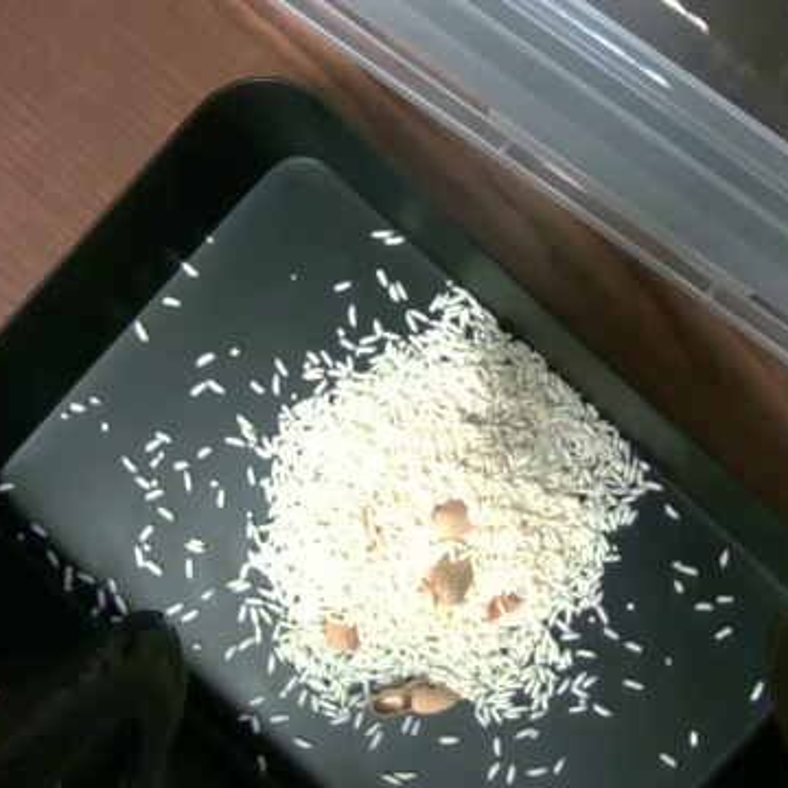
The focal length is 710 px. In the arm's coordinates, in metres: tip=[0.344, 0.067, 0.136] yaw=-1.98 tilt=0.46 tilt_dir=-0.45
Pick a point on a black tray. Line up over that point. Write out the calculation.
Black tray: pixel (261, 149)
Spot straight below the gripper: (457, 501)
Offset right in the image ≈ -0.065 m
Offset up in the image ≈ 0.114 m
Image right, in the arm's axes = (cos(yaw), sin(yaw)) = (cos(-1.98), sin(-1.98)) = (-0.398, -0.917)
Image up, in the arm's axes = (-sin(yaw), cos(yaw)) = (0.917, -0.398)
Move = offset right · image right + offset up · image up = -0.065 · (-0.398, -0.917) + 0.114 · (0.917, -0.398) = (0.130, 0.014) m
Goal = tip + move = (0.344, 0.067) + (0.130, 0.014) = (0.474, 0.081) m
Length of the move = √(0.130² + 0.014²) = 0.131 m
Lined up already (within 0.02 m)? 0.131 ≥ 0.02, so no
